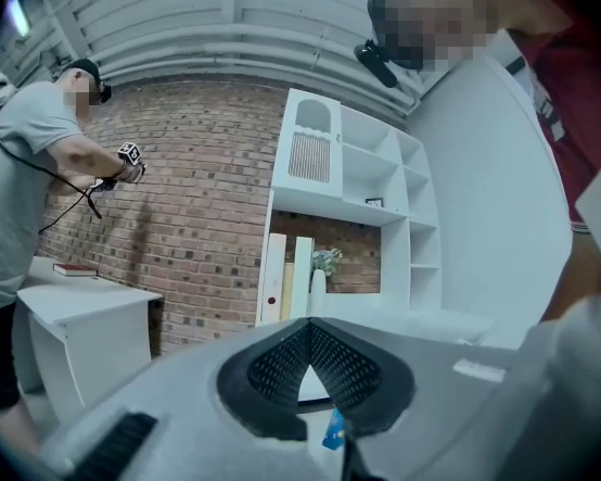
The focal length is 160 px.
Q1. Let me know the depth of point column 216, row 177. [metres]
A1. I'd estimate 0.88 m.

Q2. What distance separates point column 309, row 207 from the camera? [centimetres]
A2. 82 cm.

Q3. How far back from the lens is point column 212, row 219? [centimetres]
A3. I'd say 84 cm.

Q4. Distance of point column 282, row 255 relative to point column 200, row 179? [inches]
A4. About 29 in, straight-line.

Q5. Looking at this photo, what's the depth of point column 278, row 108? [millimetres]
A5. 1059 mm from the camera.

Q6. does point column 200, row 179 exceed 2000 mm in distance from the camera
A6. no

